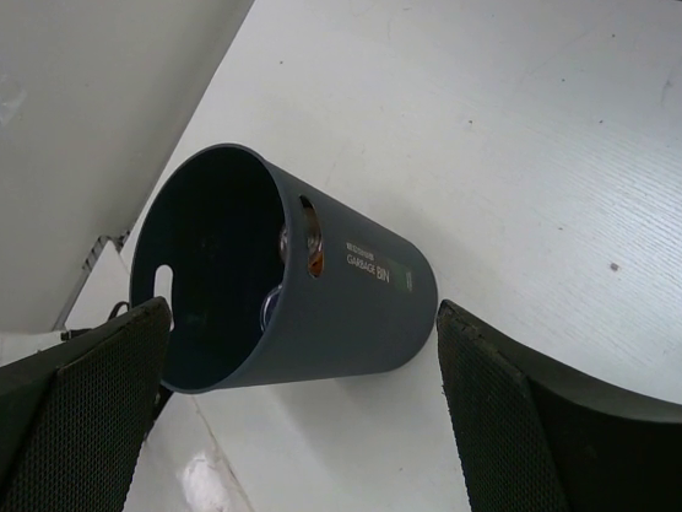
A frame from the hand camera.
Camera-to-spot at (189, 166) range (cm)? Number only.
39.9
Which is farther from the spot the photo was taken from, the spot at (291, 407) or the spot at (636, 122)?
spot at (291, 407)
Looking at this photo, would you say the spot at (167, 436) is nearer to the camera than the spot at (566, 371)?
no
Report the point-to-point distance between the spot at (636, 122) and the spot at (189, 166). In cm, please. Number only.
38.6
